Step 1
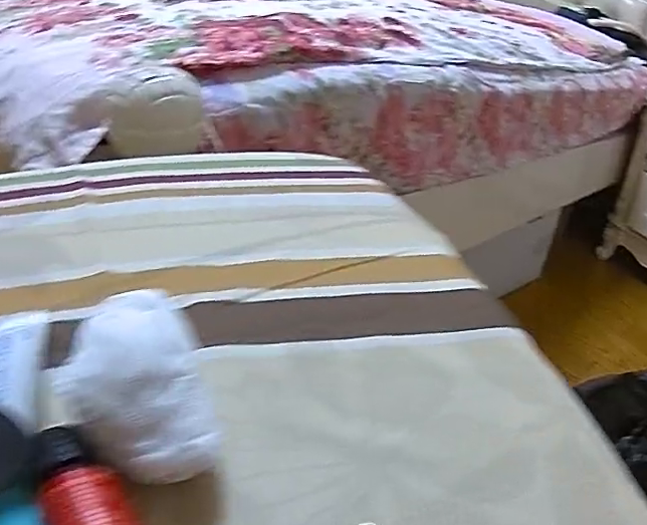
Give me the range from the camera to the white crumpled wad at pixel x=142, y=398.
It's roughly 153 mm from the lens.
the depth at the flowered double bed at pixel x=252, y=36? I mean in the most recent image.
Around 718 mm.
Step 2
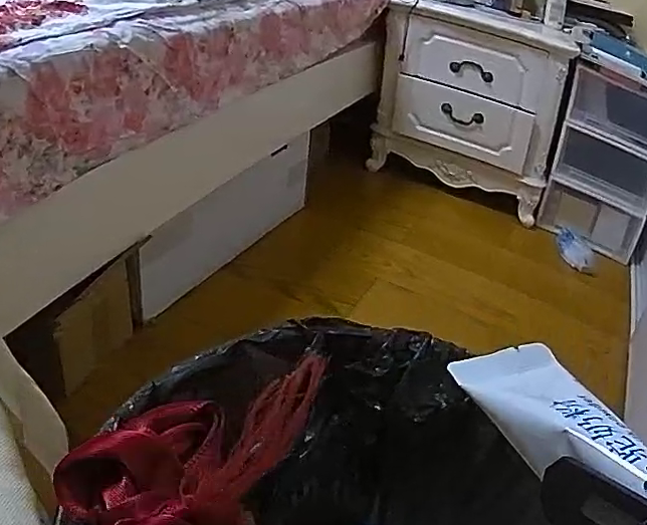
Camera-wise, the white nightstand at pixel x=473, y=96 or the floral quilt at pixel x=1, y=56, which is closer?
Should be the floral quilt.
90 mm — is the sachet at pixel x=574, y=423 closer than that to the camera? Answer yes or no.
no
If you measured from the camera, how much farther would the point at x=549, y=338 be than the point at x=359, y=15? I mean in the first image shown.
It's 443 mm deeper.
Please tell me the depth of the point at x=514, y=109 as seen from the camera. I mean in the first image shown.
I'd say 1071 mm.
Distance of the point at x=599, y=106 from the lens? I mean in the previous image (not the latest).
Maybe 1369 mm.
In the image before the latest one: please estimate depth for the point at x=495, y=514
Roughly 179 mm from the viewpoint.
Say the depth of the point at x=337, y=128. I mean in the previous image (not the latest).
756 mm from the camera.
